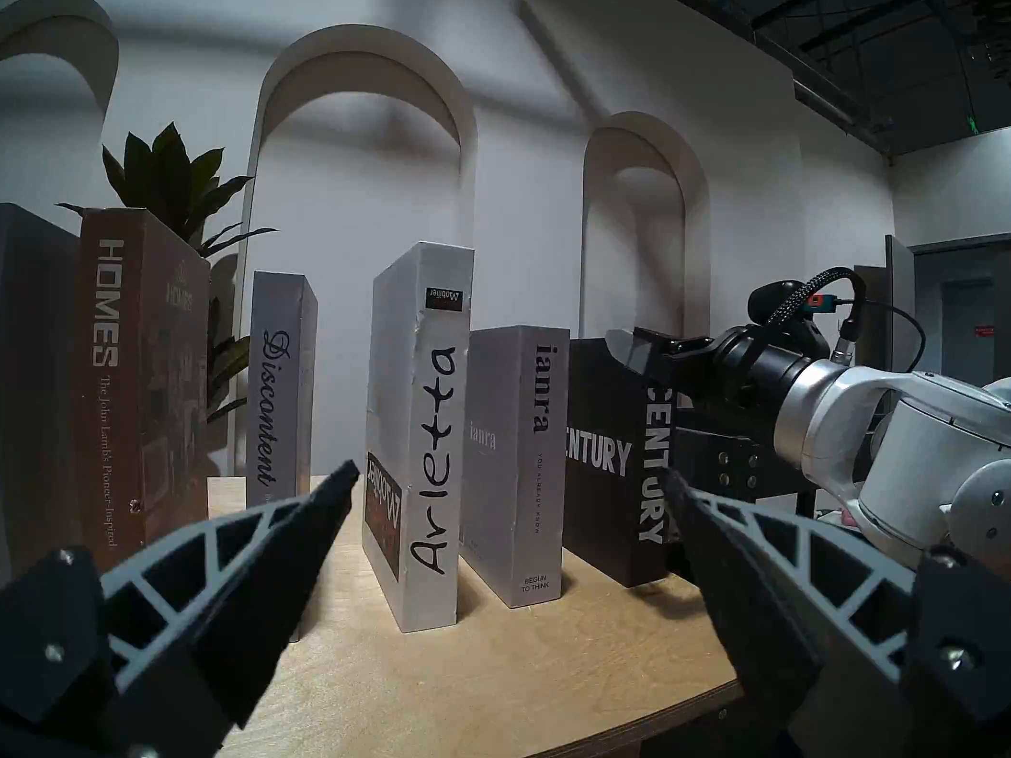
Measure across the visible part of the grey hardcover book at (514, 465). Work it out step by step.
Actual size: about 22.0 cm
Opposite edges: (509, 605), (520, 325)
Size in pixels = sqrt((520 - 509)^2 + (605 - 325)^2) = 280 px
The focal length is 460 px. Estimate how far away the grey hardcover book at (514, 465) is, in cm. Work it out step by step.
Distance from the camera = focal length * actual size / size in pixels = 460 * 22.0 / 280 = 36.1 cm
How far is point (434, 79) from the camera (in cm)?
182.5
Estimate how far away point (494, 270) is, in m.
1.799
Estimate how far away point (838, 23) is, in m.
3.333
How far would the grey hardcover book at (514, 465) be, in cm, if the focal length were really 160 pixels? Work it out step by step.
Distance from the camera = focal length * actual size / size in pixels = 160 * 22.0 / 280 = 12.6 cm
